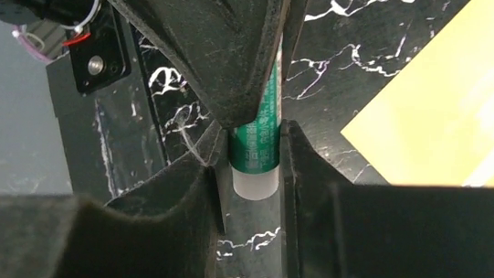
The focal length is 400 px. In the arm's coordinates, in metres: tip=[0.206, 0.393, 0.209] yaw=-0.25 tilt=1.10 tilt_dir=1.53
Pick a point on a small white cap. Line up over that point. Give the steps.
Small white cap: pixel (255, 187)
Spot straight below the gripper: (349, 142)
Offset right in the picture ≈ 0.006 m, after correcting for the viewing angle (in raw pixels, the point is left of the landing spot)
Offset up in the picture ≈ -0.020 m
Picture right, in the arm's axes = (cos(yaw), sin(yaw)) = (cos(-0.25), sin(-0.25)) = (0.969, -0.247)
Picture up, in the arm's axes = (-sin(yaw), cos(yaw)) = (0.247, 0.969)
Move = offset right * picture right + offset up * picture up = 0.006 * (0.969, -0.247) + (-0.020) * (0.247, 0.969) = (0.001, -0.021) m
New position = tip + move = (0.206, 0.393) + (0.001, -0.021) = (0.207, 0.372) m
Distance to move = sqrt(0.001^2 + (-0.021)^2) = 0.021 m
Lined up to begin with (within 0.02 m)? 0.021 >= 0.02, so no
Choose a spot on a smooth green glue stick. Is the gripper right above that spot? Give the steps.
Smooth green glue stick: pixel (255, 136)
Spot straight below the gripper: (349, 142)
Offset right in the picture ≈ 0.009 m, after correcting for the viewing angle (in raw pixels, the point is left of the landing spot)
Offset up in the picture ≈ -0.005 m
Picture right, in the arm's axes = (cos(yaw), sin(yaw)) = (cos(-0.25), sin(-0.25)) = (0.969, -0.247)
Picture up, in the arm's axes = (-sin(yaw), cos(yaw)) = (0.247, 0.969)
Move = offset right * picture right + offset up * picture up = 0.009 * (0.969, -0.247) + (-0.005) * (0.247, 0.969) = (0.007, -0.007) m
New position = tip + move = (0.206, 0.393) + (0.007, -0.007) = (0.213, 0.386) m
Distance to move = sqrt(0.007^2 + (-0.007)^2) = 0.010 m
Lined up (within 0.02 m)? 0.010 < 0.02, so yes
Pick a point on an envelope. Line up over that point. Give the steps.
Envelope: pixel (487, 115)
Spot straight below the gripper: (349, 142)
Offset right in the picture ≈ 0.102 m
Offset up in the picture ≈ 0.017 m
Picture right, in the arm's axes = (cos(yaw), sin(yaw)) = (cos(-0.25), sin(-0.25)) = (0.969, -0.247)
Picture up, in the arm's axes = (-sin(yaw), cos(yaw)) = (0.247, 0.969)
Move = offset right * picture right + offset up * picture up = 0.102 * (0.969, -0.247) + 0.017 * (0.247, 0.969) = (0.103, -0.009) m
New position = tip + move = (0.206, 0.393) + (0.103, -0.009) = (0.309, 0.384) m
Distance to move = sqrt(0.103^2 + (-0.009)^2) = 0.103 m
Lined up to begin with (within 0.02 m)? 0.103 >= 0.02, so no
